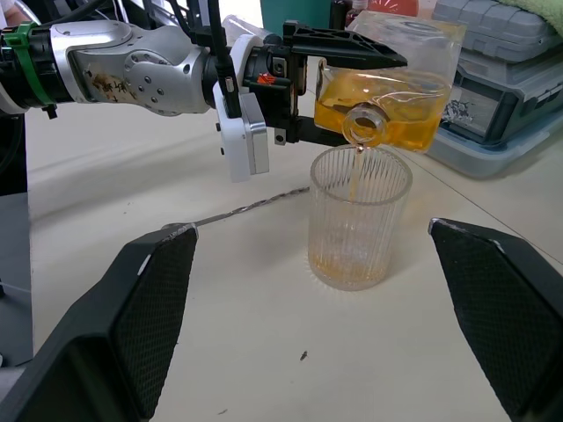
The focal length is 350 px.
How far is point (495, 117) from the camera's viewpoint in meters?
0.33

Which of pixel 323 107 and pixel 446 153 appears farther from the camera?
pixel 446 153

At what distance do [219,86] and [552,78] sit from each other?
0.34 m

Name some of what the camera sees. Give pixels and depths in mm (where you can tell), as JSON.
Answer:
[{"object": "glass", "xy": [358, 215]}, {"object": "square bottle", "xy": [388, 110], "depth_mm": 230}]

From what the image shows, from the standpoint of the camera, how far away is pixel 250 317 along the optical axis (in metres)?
0.25

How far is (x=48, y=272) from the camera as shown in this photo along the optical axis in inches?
11.17

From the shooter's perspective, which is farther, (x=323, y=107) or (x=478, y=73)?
(x=478, y=73)

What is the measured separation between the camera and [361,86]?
0.23m

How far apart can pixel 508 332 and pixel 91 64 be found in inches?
11.49

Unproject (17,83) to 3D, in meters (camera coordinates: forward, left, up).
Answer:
(0.250, 0.195, 0.092)

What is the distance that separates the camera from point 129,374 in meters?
0.06

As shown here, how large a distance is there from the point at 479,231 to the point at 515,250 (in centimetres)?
1.1

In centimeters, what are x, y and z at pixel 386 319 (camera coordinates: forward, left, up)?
(25.2, -7.8, -8.1)

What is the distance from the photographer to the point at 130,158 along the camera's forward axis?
40.4cm

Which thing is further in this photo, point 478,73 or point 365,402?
point 478,73

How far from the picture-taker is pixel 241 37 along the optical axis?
231 millimetres

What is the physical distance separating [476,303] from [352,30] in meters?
0.24

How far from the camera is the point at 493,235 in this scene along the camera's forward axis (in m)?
0.08
